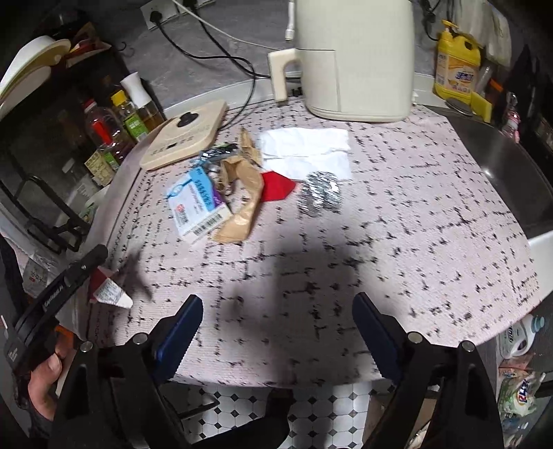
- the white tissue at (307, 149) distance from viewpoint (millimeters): 249
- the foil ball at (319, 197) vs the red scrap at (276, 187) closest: foil ball
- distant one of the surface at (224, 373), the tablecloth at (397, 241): tablecloth at (397, 241)
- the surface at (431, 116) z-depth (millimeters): 273
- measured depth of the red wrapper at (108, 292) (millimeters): 157
